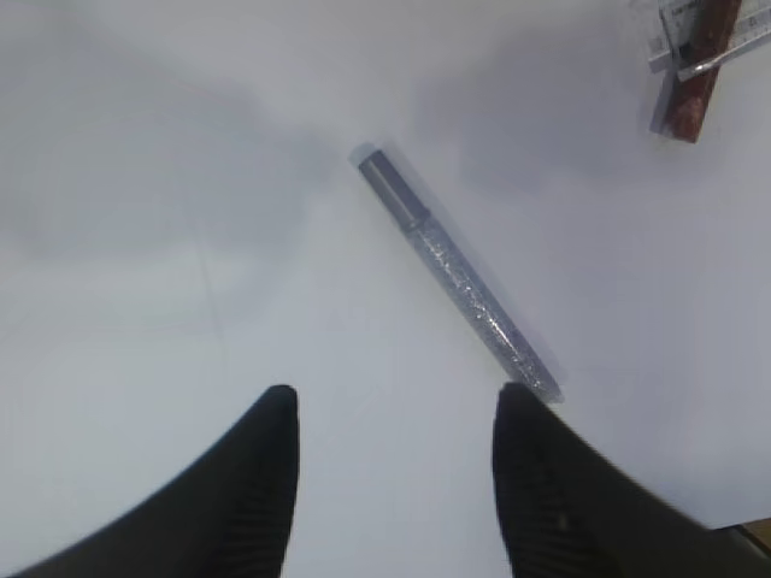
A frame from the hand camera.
Q1. Whats the length of the silver glitter glue pen near (483, 312)
I need it in millimeters. A rough figure will do.
A1. 128

Q2. open gripper how much for the silver glitter glue pen near (483, 312)? I need it in millimeters. A rough figure will do.
A2. 14

